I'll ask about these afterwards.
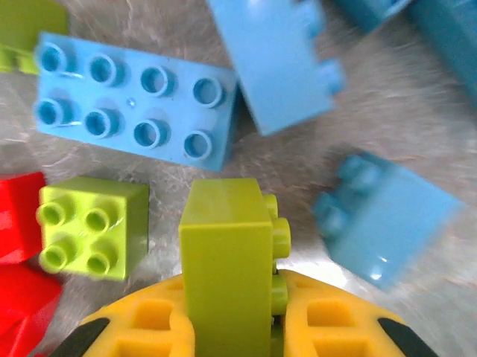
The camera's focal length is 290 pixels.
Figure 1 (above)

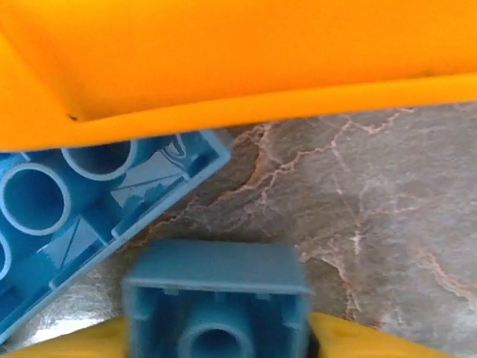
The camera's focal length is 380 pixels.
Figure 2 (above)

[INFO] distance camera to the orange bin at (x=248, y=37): 1.6 inches.
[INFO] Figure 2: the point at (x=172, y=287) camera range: 2.6 inches.
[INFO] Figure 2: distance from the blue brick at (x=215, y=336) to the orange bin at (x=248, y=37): 2.1 inches.
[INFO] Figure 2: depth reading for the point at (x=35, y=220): 2.6 inches.
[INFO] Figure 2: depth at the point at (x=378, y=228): 3.4 inches.
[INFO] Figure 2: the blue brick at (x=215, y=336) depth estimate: 2.8 inches.
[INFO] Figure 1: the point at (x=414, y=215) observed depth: 3.0 inches.
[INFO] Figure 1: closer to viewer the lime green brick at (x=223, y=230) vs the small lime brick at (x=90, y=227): The lime green brick.
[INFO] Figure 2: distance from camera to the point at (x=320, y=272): 3.5 inches.
